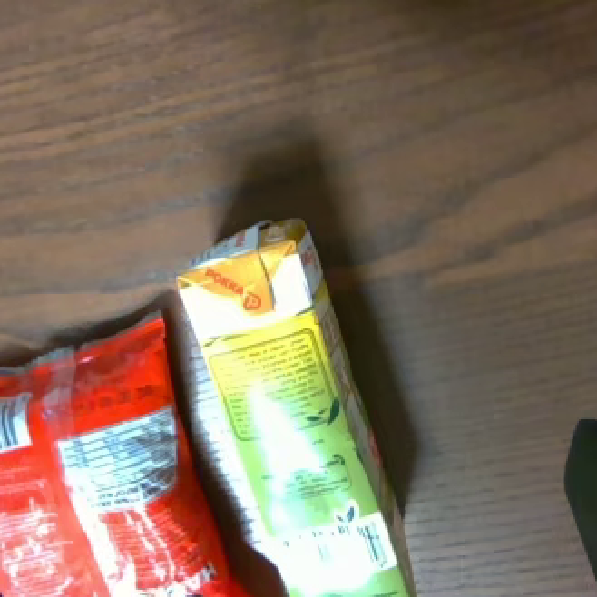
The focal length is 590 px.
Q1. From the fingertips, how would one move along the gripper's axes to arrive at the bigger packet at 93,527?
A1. 0.060m to the left / 0.105m down / 0.085m forward

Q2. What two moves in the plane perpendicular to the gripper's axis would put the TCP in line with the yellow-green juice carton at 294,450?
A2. 0.011m to the right / 0.053m down

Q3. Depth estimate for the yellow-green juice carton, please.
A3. 0.178m

